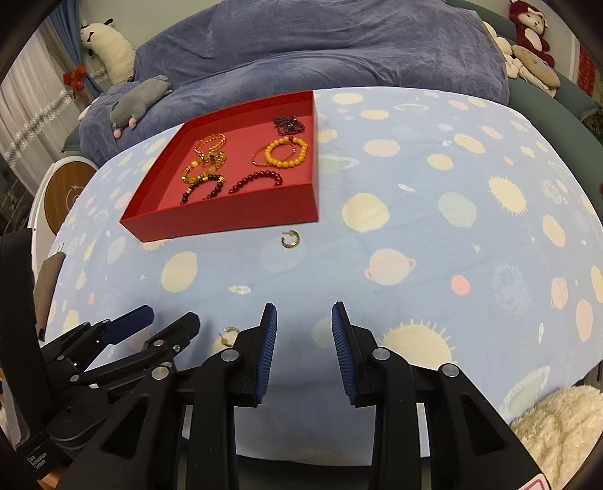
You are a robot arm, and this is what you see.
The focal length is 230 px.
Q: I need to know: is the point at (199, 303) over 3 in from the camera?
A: yes
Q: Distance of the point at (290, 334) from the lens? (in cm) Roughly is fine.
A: 17 cm
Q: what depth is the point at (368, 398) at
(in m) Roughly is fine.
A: 0.06 m
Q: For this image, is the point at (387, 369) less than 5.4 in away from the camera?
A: yes
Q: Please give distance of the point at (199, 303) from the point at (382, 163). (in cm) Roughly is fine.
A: 25 cm
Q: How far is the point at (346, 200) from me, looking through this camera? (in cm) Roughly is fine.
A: 23 cm
